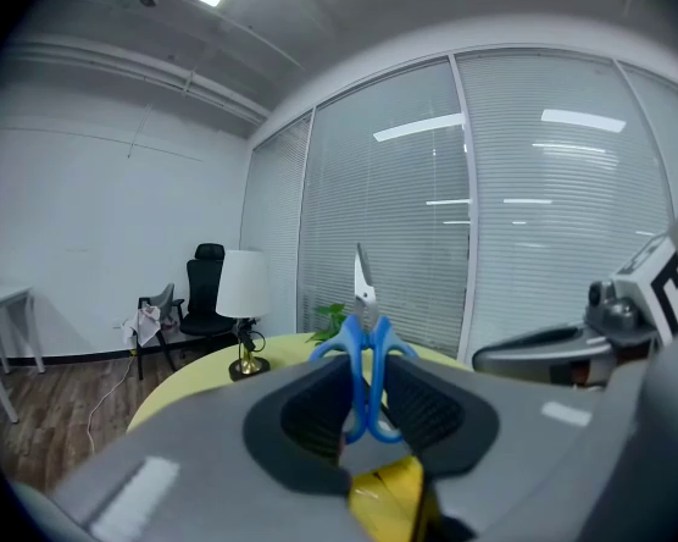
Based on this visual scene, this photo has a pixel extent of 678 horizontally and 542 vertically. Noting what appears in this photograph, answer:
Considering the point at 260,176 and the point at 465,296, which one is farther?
the point at 260,176

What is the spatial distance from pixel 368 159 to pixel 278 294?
1218 mm

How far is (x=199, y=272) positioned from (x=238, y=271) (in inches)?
72.19

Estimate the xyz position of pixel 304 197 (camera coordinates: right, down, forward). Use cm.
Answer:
(-26.5, -54.4, 130.5)

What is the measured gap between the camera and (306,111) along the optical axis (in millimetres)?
1307

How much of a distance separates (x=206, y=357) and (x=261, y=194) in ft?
5.330

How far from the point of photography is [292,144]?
1447 millimetres

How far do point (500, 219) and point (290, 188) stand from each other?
143.0cm

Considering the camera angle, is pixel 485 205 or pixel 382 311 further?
pixel 382 311

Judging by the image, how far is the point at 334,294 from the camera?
3.718 ft

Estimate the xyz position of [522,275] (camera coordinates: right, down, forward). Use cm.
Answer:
(71.5, 2.4, 52.0)

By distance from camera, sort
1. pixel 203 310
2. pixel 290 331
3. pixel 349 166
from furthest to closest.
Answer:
pixel 203 310 > pixel 290 331 > pixel 349 166

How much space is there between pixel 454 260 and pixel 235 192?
2.422m

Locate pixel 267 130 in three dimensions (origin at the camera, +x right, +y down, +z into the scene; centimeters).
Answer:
(-85.7, -159.3, 174.7)

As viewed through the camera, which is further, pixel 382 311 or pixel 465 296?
pixel 382 311

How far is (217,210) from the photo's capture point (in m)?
1.932

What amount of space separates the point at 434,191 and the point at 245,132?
2619mm

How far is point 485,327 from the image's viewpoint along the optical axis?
615mm

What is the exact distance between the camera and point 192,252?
1783 millimetres

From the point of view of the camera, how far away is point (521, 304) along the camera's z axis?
52.3cm

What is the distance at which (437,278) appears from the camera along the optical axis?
2.458ft

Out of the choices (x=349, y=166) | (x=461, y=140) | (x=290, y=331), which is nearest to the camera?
(x=461, y=140)

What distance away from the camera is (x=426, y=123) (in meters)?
0.729
